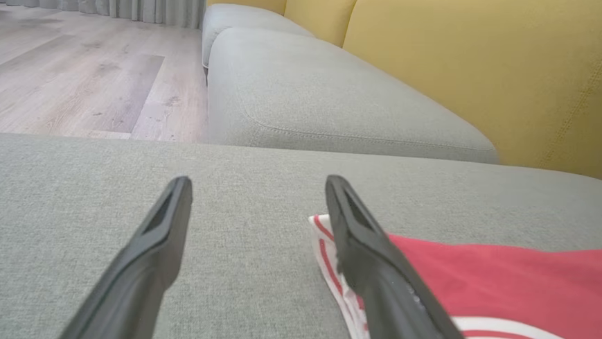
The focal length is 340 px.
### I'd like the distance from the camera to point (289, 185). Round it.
0.32 m

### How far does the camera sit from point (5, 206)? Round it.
0.21 m

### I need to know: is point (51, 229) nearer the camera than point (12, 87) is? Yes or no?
Yes

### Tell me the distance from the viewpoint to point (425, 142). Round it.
0.66 m

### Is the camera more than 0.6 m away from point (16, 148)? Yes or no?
No

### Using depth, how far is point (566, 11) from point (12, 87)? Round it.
1.76 m

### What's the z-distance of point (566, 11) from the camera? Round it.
0.69 m

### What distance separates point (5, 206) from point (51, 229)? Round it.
0.05 m

